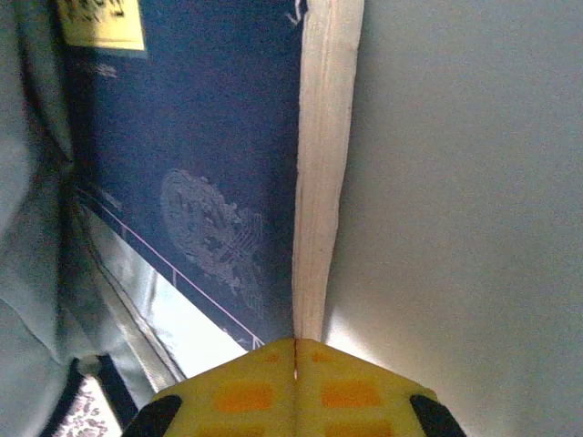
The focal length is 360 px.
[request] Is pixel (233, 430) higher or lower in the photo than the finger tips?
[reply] Lower.
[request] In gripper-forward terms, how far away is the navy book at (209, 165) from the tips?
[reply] About 47 millimetres.
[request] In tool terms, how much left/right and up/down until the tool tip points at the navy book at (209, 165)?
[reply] Left 28 millimetres; up 38 millimetres.
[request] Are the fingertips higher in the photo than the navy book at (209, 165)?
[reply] No.
